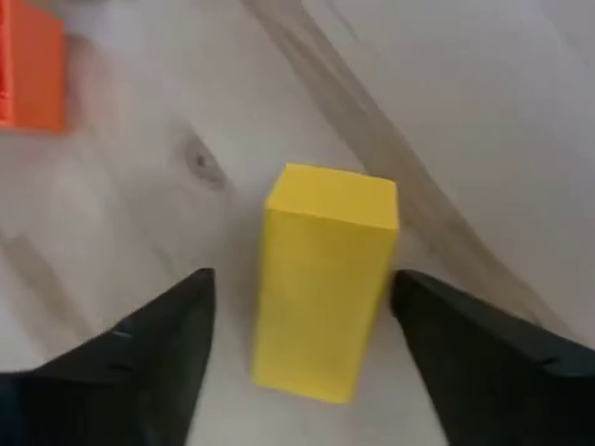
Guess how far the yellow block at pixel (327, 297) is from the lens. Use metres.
About 0.082 m.
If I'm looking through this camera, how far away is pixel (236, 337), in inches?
About 3.9 in.
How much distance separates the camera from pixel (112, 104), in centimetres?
About 9.4 cm.
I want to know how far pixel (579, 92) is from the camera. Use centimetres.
About 8.4 cm.
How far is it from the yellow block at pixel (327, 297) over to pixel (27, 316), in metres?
About 0.078 m.
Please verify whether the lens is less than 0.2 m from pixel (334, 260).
Yes.
